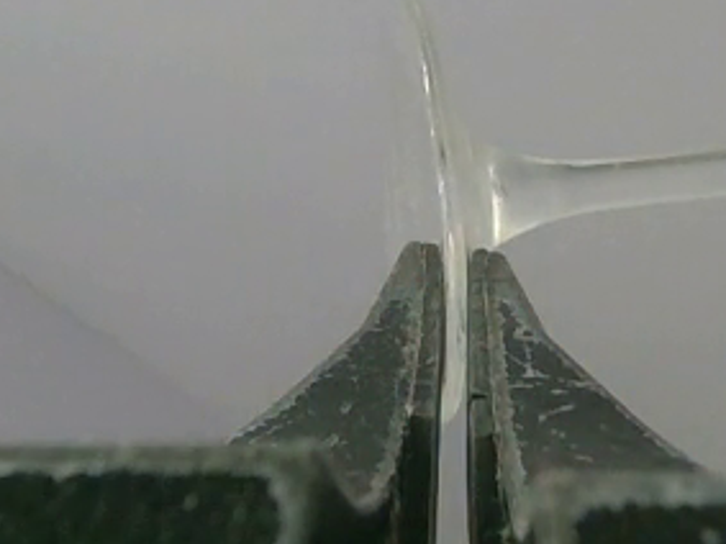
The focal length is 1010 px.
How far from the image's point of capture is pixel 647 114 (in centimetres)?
46.4

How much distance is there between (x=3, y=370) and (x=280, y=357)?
153 mm

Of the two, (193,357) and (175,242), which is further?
(193,357)

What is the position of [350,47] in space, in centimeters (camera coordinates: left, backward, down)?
(0.6, -46.1, -10.4)

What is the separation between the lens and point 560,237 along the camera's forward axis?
527 mm

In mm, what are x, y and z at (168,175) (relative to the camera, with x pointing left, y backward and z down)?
(100, -530, -51)

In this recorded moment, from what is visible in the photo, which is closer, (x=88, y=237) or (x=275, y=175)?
(x=275, y=175)

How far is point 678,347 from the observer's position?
1.896 feet

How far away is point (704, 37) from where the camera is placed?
43.0cm

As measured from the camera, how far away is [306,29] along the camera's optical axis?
1.500 feet

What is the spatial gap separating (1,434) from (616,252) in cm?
33.2

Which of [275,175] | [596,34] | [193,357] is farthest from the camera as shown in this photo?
[193,357]

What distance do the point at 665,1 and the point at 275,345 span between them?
0.312 m

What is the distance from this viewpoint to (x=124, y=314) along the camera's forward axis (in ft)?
1.993

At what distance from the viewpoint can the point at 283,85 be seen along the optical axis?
0.481m

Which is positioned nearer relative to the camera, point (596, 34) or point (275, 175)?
point (596, 34)

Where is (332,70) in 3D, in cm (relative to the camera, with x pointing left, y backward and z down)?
(1.4, -47.0, -9.5)

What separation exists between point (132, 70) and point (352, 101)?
106 millimetres

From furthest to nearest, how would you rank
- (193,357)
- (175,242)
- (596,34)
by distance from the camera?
(193,357) > (175,242) > (596,34)

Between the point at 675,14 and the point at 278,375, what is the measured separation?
33.2cm

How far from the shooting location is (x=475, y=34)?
44.6cm

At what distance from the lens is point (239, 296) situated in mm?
587

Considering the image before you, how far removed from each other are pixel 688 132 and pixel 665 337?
149 millimetres
